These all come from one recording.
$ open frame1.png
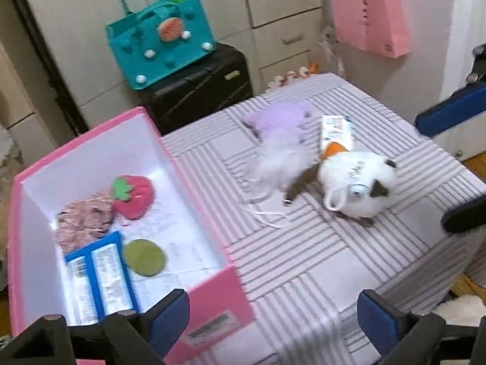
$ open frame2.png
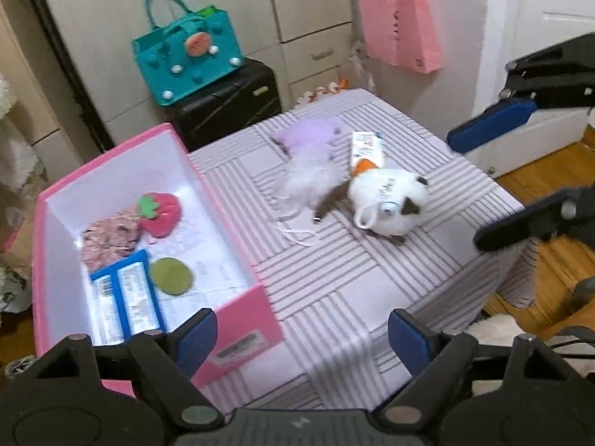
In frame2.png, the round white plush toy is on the right.
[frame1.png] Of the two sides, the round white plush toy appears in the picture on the right.
